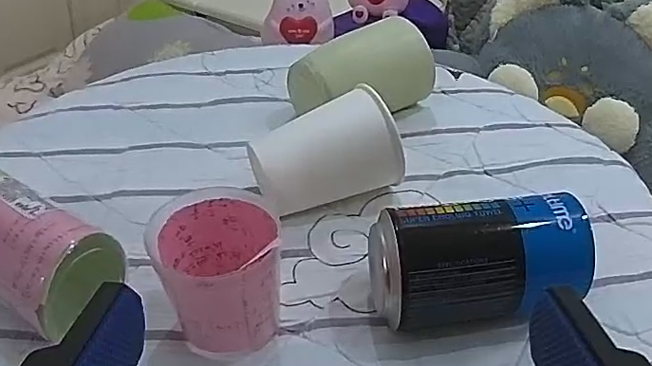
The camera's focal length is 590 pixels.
Operator: To push the pink cup at pixel (214, 245) away from the white paper cup at pixel (336, 151), should I put my hand on the left or right side of the pink cup at pixel (214, 245), as seen from the camera?
Robot: right
Operator: A person stands opposite the camera, facing it. Is 'reach left from the white paper cup at pixel (336, 151)' the right advice for getting the pink cup at pixel (214, 245)?
Robot: no
Operator: Suppose the image is rotated 180 degrees. Which of the white paper cup at pixel (336, 151) or the pink cup at pixel (214, 245) would end up nearer the top edge?
Robot: the pink cup
Operator: Measuring in pixels up from the bottom edge of the photo, is the white paper cup at pixel (336, 151) at a greater height than the pink cup at pixel (214, 245)?
Robot: yes
